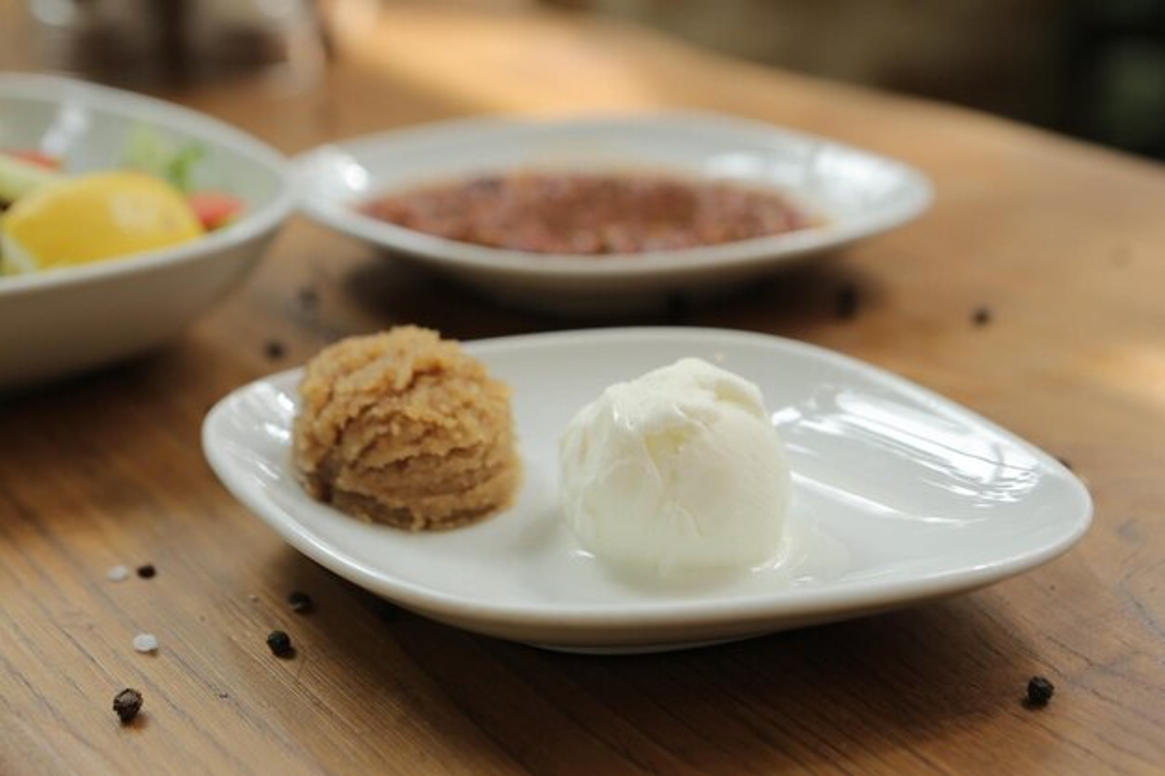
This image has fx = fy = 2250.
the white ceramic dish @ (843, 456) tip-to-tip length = 18 cm
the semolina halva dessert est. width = 5 cm
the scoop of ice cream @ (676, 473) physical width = 5 cm
